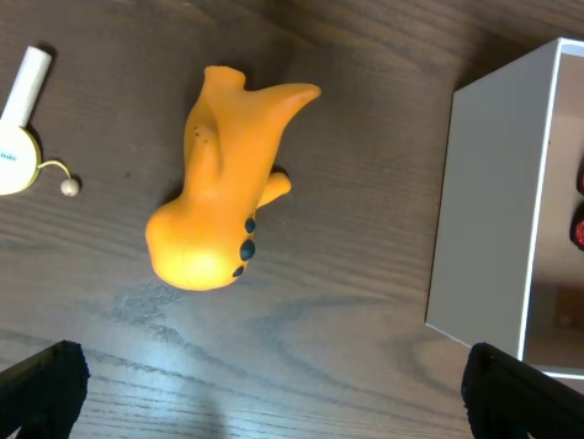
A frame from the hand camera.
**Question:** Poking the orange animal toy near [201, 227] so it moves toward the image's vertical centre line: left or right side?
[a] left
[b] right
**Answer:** [a] left

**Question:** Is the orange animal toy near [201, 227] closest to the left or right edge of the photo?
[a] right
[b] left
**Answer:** [b] left

